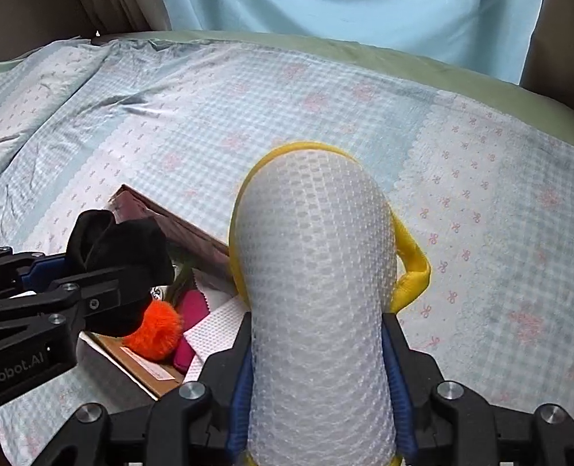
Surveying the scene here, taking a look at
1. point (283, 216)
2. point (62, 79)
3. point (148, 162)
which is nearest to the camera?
point (283, 216)

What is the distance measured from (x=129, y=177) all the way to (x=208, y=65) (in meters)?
0.341

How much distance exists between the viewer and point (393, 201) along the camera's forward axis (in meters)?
0.473

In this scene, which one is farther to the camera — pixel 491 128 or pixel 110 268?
pixel 491 128

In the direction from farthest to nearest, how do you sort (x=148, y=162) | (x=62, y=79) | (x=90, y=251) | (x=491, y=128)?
(x=62, y=79) → (x=148, y=162) → (x=491, y=128) → (x=90, y=251)

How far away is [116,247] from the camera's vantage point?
152mm

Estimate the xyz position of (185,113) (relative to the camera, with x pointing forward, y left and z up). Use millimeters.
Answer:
(671, 210, 242)

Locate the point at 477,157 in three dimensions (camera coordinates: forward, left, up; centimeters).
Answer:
(48.0, -29.2, 11.8)

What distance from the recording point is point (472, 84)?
568mm

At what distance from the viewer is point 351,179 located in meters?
0.110

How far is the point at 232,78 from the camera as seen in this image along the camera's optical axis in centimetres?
70.1

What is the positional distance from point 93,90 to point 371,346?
3.463ft

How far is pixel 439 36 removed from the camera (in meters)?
0.771

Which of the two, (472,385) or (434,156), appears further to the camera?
(434,156)

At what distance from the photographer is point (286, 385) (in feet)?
0.252

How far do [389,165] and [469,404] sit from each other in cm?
47.6

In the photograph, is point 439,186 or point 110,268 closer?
point 110,268

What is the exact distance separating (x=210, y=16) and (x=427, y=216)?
114.7 centimetres

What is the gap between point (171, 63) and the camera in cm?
80.1

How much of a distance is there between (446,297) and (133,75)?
908mm

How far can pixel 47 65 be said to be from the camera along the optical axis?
0.818m

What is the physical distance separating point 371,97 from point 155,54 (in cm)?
65.3

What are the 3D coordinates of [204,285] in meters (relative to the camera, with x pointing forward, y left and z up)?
(0.418, 0.100, -0.063)
